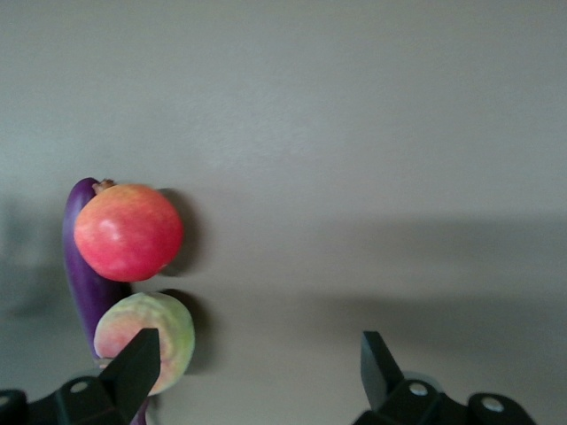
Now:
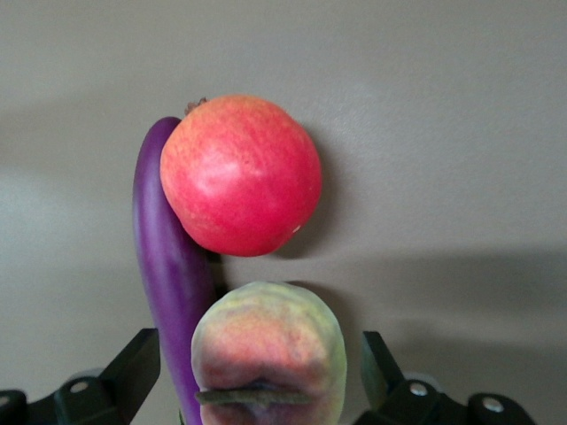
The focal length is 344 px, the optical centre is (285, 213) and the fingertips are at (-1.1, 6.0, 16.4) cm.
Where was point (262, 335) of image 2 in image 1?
[131, 329]
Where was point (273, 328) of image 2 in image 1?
[138, 325]
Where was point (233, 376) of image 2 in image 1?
[115, 351]
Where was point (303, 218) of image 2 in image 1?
[165, 262]
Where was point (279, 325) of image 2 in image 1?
[142, 323]
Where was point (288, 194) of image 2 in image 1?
[148, 253]
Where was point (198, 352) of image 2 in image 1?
[96, 337]
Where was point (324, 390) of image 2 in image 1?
[168, 358]
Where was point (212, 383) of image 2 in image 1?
[103, 354]
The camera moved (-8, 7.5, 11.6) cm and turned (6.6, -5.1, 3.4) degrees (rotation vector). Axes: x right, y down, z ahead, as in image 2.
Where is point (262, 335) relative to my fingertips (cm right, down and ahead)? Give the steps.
Same point in image 1: (131, 329)
Lens distortion: small
With the camera's turn undone = (131, 329) rotated by (-6.6, 5.1, -3.4) degrees = (168, 378)
Disparity in x = 168 − 262 = -94 px
Pixels from centre = 168 − 285 = -117 px
Depth = (focal length × move right − pixels from centre × move ahead) / disparity = (344 × (-8) − (-117) × 11.6) / (-94) = (-2752 − (-1357.2)) / (-94) = -1394.8 / (-94) = 14.8 cm
Right of the camera = (x − centre x) × depth / focal length = (262 − 285) × 14.8 / 344 = -1.0 cm
Down from the camera = (y − centre y) × depth / focal length = (335 − 213) × 14.8 / 344 = 5.2 cm
Offset = (right, down, depth) − fingertips = (-1.0, 5.2, 14.8) − (-1.1, 6.0, 16.4) = (0.1, -0.8, -1.6) cm
Would closing now pinch that exact spot? yes
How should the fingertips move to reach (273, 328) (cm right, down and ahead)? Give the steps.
Same point in image 1: (138, 325)
Lens distortion: small
With the camera's turn undone = (138, 325) rotated by (-6.6, 5.1, -3.4) degrees = (175, 374)
Disparity in x = 175 − 273 = -98 px
Pixels from centre = 175 − 285 = -110 px
Depth = (focal length × move right − pixels from centre × move ahead) / disparity = (344 × (-8) − (-110) × 11.6) / (-98) = (-2752 − (-1276)) / (-98) = -1476 / (-98) = 15.1 cm
Right of the camera = (x − centre x) × depth / focal length = (273 − 285) × 15.1 / 344 = -0.5 cm
Down from the camera = (y − centre y) × depth / focal length = (328 − 213) × 15.1 / 344 = 5.0 cm
Offset = (right, down, depth) − fingertips = (-0.5, 5.0, 15.1) − (-1.1, 6.0, 16.4) = (0.6, -1.0, -1.3) cm
Would closing now pinch that exact spot? maybe
